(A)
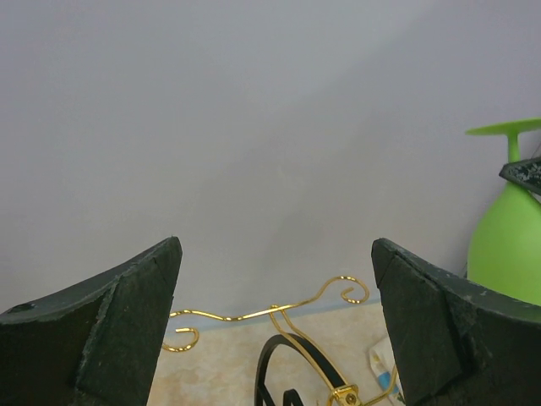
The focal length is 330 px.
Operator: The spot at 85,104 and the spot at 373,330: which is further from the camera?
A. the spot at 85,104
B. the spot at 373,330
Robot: B.
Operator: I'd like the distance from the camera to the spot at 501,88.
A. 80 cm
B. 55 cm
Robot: B.
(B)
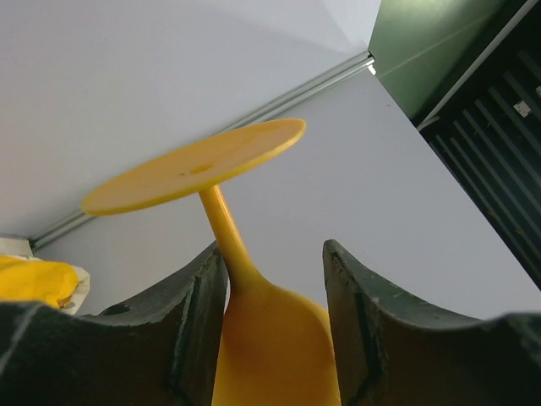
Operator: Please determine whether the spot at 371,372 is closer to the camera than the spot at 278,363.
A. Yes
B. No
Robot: A.
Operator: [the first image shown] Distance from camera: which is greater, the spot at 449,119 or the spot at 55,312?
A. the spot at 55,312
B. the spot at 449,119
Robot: B.
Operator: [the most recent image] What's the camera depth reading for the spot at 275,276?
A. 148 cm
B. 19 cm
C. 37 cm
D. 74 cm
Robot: D.
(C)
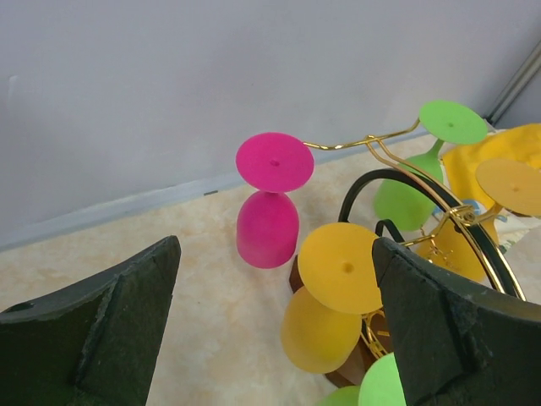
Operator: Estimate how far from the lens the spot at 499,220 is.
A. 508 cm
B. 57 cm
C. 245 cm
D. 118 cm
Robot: B.
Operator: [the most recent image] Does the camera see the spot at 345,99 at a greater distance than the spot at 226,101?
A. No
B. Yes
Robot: B.
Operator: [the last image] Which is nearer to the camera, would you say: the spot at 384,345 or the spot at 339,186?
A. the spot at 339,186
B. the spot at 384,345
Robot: B.
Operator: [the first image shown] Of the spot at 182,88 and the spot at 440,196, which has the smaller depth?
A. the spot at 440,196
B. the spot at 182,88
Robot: B.
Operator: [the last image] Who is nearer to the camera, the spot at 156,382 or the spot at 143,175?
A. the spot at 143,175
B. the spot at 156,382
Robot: B.
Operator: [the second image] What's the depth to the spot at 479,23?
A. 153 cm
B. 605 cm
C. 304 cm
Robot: A.
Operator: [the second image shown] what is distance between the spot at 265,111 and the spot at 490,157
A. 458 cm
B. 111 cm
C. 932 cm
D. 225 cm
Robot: D.
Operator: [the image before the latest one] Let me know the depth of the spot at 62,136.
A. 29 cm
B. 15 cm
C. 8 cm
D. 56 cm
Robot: D.
